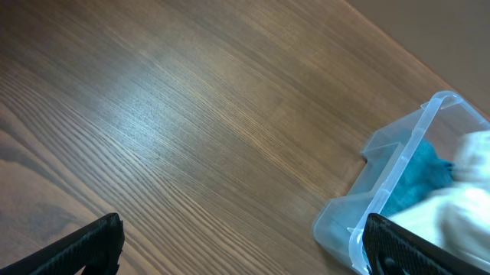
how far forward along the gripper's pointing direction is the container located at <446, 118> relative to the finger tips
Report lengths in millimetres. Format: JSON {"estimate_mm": 261}
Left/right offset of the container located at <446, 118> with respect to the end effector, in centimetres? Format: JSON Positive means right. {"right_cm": 29.1}
